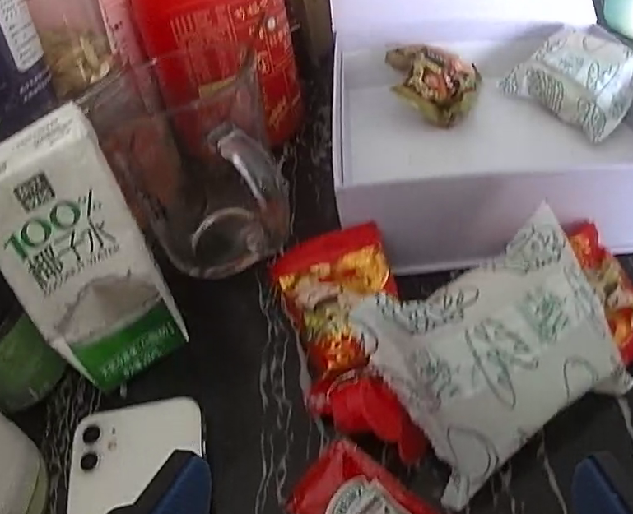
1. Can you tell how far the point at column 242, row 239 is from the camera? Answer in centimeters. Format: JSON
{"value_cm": 26}
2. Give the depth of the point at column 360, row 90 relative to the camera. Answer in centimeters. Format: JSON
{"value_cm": 41}
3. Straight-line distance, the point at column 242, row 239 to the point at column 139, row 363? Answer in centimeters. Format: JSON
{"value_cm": 8}
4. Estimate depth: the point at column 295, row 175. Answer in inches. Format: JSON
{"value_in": 13}
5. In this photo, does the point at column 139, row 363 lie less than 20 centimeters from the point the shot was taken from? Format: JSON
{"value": false}
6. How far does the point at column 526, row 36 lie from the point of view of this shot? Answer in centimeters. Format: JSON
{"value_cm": 37}
